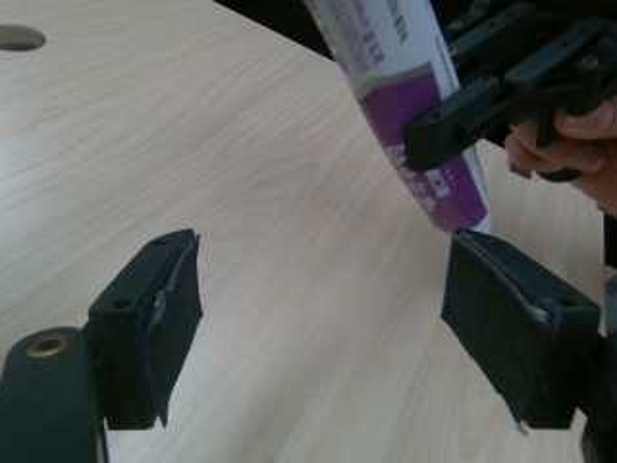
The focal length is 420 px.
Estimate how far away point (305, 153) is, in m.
0.350
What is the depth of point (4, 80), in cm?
31.8
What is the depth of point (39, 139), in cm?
28.4
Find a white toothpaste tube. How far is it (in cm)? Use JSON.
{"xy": [382, 33], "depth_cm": 13.0}
